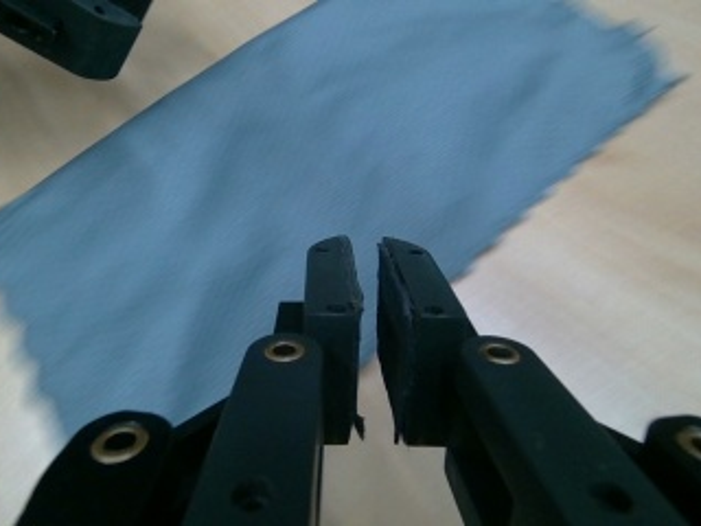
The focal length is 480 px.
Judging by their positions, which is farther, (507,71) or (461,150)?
(507,71)

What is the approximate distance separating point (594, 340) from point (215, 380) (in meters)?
0.104

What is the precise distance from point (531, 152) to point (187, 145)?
0.121m

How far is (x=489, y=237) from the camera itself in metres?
0.149

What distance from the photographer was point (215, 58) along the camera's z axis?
193 millimetres

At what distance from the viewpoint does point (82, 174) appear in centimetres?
16.3

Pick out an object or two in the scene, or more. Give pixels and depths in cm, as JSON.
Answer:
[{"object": "cloth", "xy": [301, 141], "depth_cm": 17.0}]

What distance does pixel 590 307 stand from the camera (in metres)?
0.138

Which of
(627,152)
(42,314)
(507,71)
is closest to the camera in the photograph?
(42,314)

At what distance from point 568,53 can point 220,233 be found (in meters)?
0.153

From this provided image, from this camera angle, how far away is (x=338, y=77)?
0.611 ft

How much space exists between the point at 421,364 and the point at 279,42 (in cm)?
17.0

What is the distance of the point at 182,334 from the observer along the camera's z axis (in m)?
0.134

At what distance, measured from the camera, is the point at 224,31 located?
0.661ft

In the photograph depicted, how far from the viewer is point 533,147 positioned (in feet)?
0.550

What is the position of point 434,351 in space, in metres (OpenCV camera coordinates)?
(0.012, 0.013, 0.072)

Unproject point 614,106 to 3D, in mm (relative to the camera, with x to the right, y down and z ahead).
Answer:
(96, -57, 177)

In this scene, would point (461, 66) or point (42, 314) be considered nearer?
point (42, 314)
